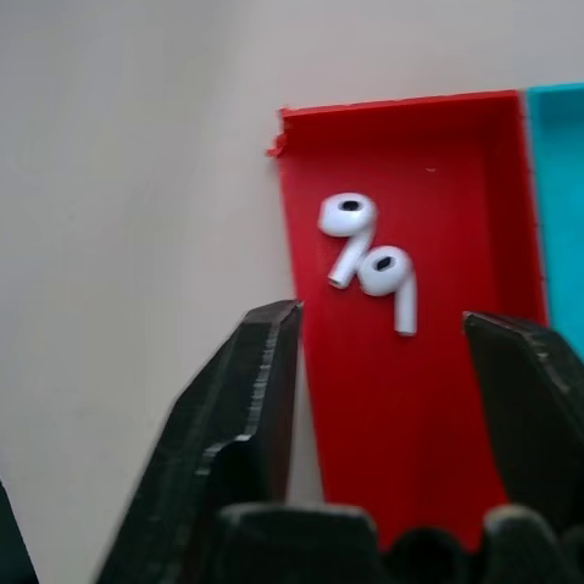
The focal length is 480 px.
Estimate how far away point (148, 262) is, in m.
0.151
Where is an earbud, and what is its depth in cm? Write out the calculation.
Location: (385, 272)
Endpoints: (363, 290), (416, 290)
Size in the image = 416 - 363 = 53 px
Real size ~ 1.8 cm
Depth = focal length * real size / size in the image = 480 * 1.8 / 53 = 16.3 cm
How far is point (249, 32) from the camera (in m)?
0.154
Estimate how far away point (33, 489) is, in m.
0.147
